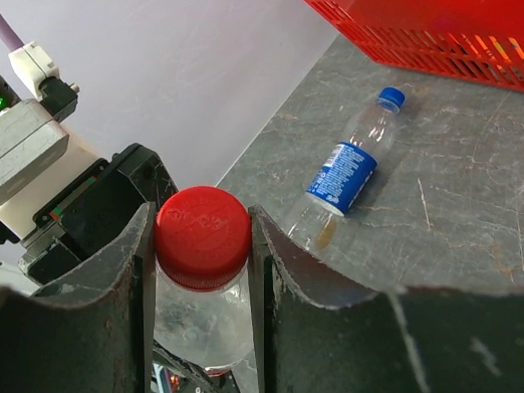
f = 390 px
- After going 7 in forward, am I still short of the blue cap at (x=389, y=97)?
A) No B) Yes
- B) Yes
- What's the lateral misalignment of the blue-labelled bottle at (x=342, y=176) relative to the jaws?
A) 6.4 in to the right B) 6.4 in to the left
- A) 6.4 in to the right
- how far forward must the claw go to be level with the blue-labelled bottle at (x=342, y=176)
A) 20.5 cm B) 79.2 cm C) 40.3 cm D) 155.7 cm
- A) 20.5 cm
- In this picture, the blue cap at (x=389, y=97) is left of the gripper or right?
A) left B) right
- B) right
